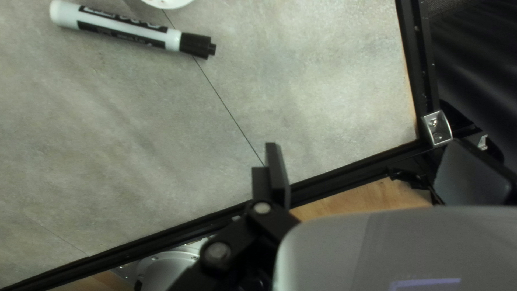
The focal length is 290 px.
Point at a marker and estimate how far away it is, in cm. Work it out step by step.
Position in the image: (72, 15)
Endpoints: (129, 40), (134, 19)
Size in the image = √((134 - 129)² + (40 - 19)²) = 22 px
Real size ≈ 1.6 cm
Depth = focal length · real size / size in the image = 290 · 1.6 / 22 = 21.1 cm
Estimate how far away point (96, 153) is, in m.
0.31
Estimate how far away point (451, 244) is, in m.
0.07
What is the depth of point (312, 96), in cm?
27.0
